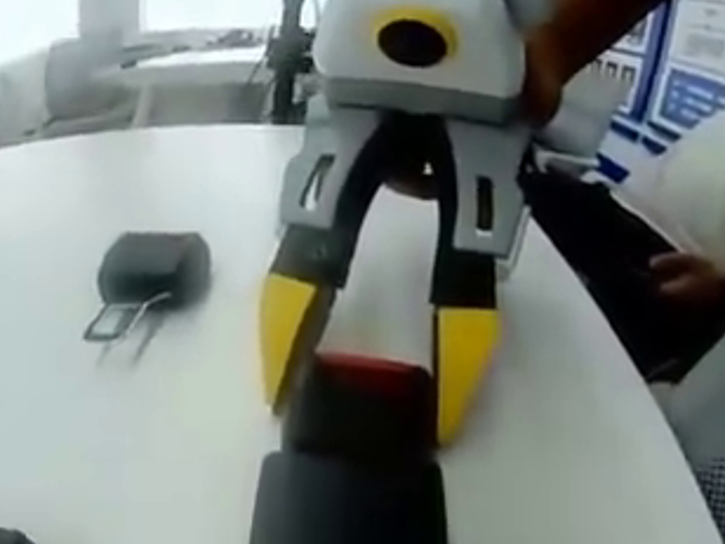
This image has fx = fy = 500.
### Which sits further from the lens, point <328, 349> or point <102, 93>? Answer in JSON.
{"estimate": "point <102, 93>"}

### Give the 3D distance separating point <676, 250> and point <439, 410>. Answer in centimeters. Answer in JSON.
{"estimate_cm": 76.0}

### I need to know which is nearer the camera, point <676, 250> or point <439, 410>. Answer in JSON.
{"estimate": "point <439, 410>"}

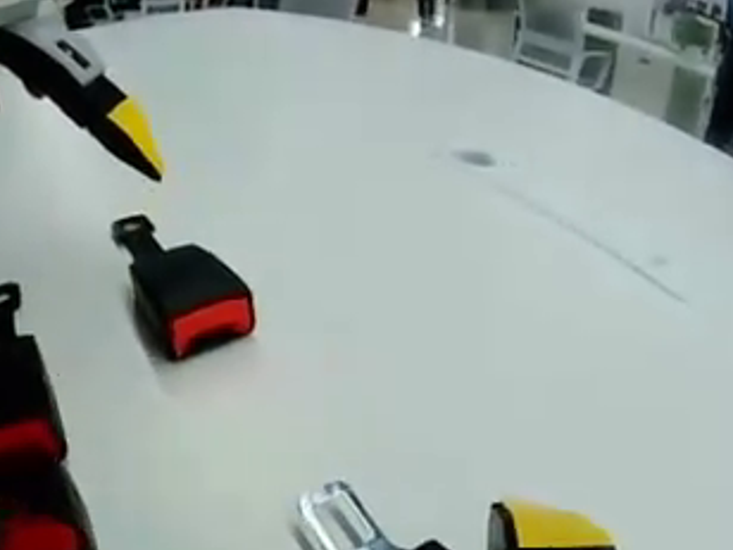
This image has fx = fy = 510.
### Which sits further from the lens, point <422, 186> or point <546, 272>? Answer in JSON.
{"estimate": "point <422, 186>"}

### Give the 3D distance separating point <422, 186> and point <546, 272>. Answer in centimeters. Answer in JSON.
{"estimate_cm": 14.5}

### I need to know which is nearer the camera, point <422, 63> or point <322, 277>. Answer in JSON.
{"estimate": "point <322, 277>"}

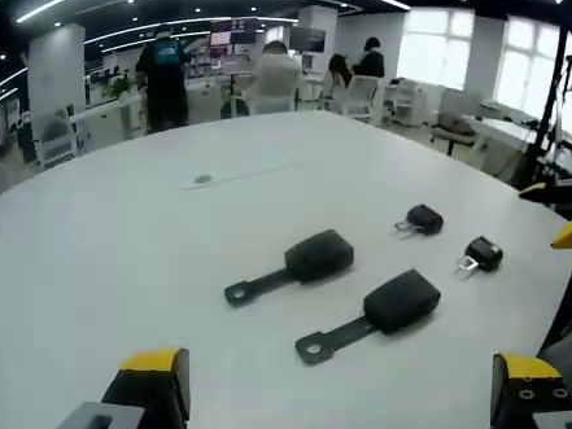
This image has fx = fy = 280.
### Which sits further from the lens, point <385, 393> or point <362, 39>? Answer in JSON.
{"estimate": "point <362, 39>"}

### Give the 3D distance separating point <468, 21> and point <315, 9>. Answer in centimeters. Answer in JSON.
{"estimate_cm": 287.4}

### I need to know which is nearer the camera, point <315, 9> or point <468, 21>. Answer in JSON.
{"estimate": "point <468, 21>"}

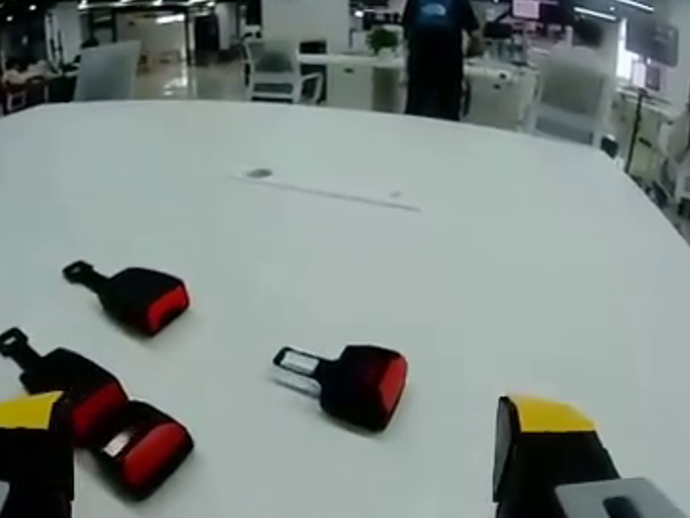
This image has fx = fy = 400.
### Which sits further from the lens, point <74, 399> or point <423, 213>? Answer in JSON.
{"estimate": "point <423, 213>"}

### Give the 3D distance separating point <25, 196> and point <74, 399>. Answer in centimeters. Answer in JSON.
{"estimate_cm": 55.5}

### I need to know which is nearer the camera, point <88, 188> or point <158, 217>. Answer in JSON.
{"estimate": "point <158, 217>"}

